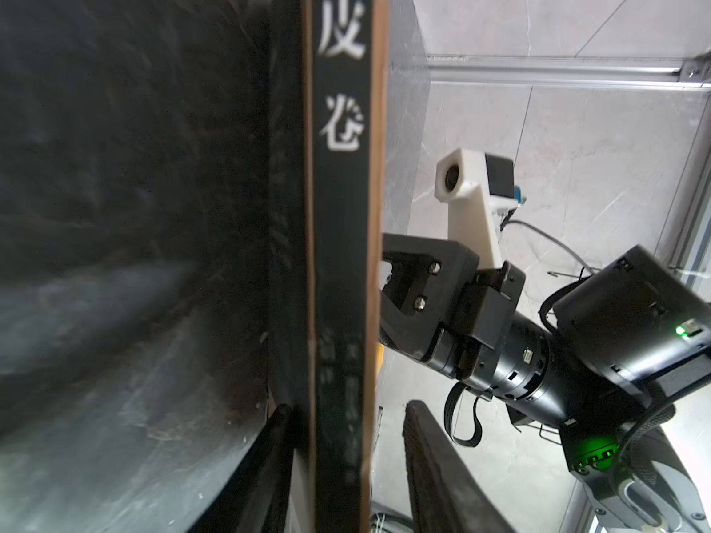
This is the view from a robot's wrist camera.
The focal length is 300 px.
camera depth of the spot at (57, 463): 7.5cm.
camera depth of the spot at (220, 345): 12.4cm.
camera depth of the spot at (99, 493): 8.7cm.
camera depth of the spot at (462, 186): 19.7cm.
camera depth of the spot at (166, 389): 10.2cm.
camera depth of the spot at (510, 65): 51.8cm.
